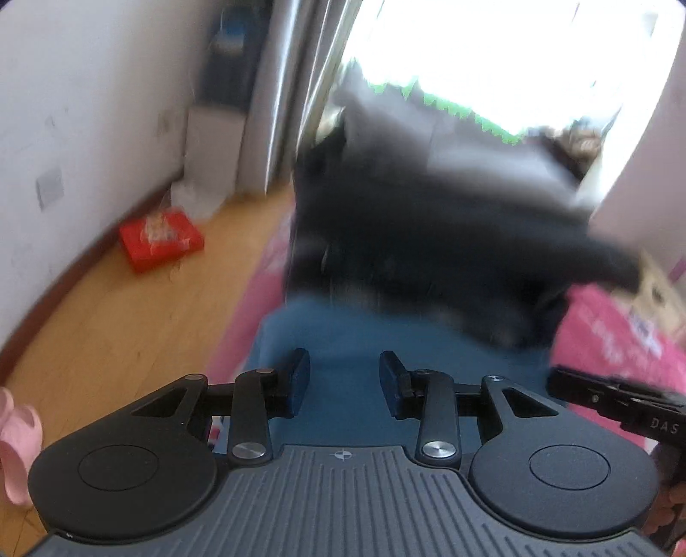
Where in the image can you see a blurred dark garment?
(429, 240)

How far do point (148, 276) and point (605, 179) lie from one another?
7.134 ft

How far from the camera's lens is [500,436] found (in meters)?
0.062

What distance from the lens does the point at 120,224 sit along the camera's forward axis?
695mm

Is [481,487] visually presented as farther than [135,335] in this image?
No

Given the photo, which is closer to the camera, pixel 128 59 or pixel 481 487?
pixel 481 487

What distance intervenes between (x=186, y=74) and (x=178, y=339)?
71.4cm

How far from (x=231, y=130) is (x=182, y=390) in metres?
1.052

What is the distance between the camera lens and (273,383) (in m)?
0.098

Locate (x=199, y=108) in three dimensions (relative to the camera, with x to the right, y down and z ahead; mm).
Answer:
(-459, -536, 813)

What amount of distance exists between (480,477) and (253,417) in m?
0.054

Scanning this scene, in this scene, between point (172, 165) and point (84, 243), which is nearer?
point (84, 243)

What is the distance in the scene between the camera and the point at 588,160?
4.877 ft

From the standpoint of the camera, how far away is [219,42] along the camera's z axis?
2.316 feet

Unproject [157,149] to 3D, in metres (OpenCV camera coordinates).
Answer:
(-0.526, -0.364, 0.722)

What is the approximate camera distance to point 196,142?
0.900 meters

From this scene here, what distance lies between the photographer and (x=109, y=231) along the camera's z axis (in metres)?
0.661

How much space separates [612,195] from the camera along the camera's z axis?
48.70 inches
